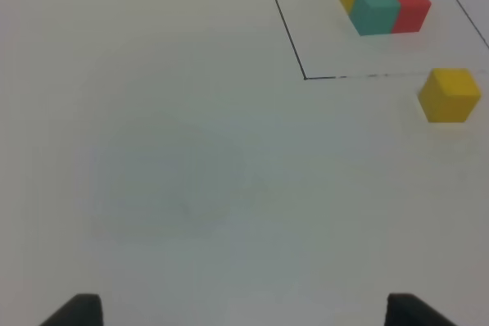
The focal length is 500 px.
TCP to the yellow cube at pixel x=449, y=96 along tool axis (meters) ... 0.372
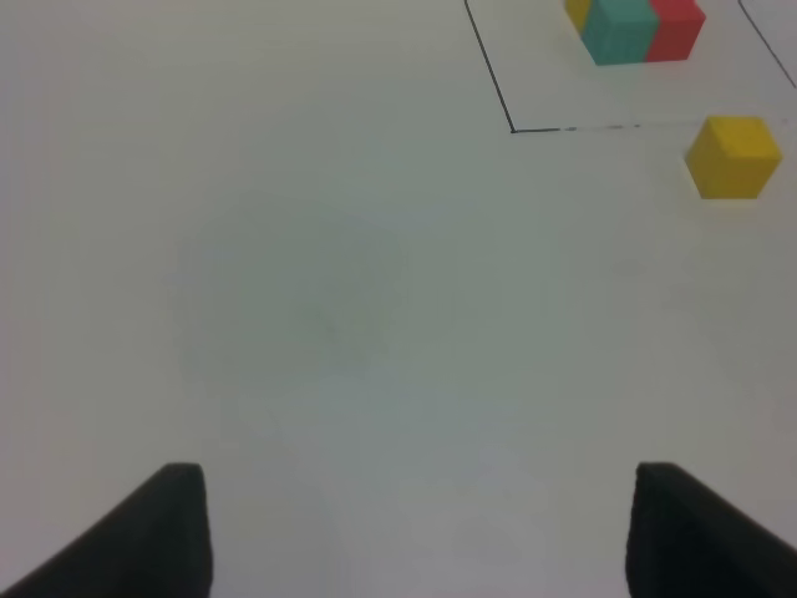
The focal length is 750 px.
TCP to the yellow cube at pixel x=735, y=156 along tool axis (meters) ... 0.372
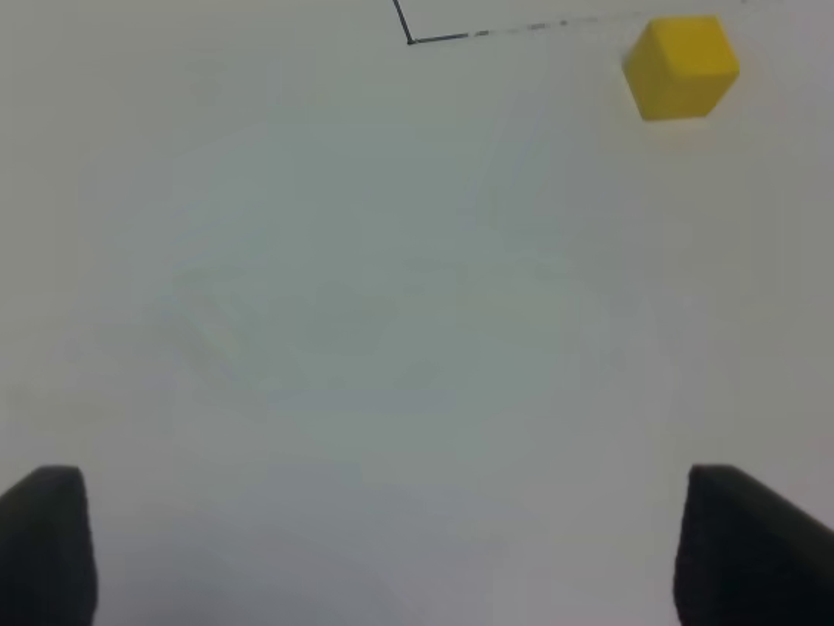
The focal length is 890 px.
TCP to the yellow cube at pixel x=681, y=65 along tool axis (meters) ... 0.358
